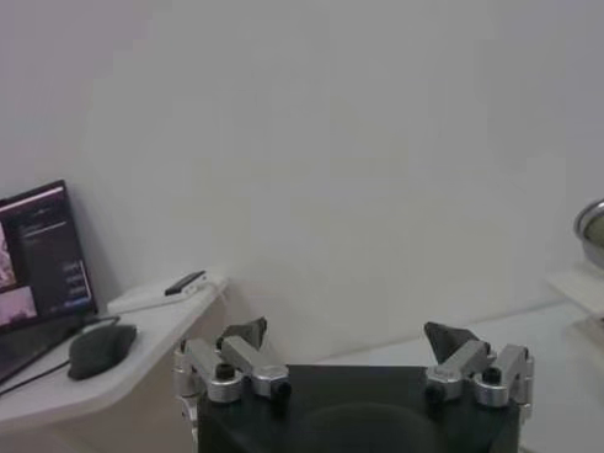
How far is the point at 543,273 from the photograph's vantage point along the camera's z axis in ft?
2.101

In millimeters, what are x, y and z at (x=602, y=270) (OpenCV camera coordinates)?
(258, 38, 327)

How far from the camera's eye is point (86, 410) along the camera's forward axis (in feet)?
1.414

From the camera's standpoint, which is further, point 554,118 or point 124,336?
point 554,118

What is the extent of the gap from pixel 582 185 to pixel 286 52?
51.8cm

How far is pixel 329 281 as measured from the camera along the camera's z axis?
28.12 inches

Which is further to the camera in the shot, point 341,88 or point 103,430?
point 103,430

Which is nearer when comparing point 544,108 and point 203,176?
point 544,108

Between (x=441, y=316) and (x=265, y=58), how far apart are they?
525mm

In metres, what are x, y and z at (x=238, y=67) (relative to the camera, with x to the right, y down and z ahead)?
(-0.104, -0.262, 0.675)

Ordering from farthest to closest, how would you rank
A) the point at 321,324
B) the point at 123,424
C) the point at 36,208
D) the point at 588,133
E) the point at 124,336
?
the point at 123,424, the point at 36,208, the point at 321,324, the point at 588,133, the point at 124,336

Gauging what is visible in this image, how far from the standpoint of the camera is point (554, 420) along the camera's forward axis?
1.427 feet

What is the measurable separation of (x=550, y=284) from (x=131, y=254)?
0.693 meters

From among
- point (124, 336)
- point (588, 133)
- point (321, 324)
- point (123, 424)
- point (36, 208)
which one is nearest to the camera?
point (124, 336)

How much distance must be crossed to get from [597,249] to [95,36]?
0.795 meters

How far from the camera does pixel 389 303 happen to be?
27.56 inches

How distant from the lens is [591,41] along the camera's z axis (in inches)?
22.26

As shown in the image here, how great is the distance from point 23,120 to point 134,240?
0.969 ft

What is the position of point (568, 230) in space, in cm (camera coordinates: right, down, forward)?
(43.3, 0.7, 62.2)

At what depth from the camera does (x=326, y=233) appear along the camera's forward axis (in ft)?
2.292

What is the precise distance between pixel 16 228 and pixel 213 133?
428 mm

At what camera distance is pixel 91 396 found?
43.3cm

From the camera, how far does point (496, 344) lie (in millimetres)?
599
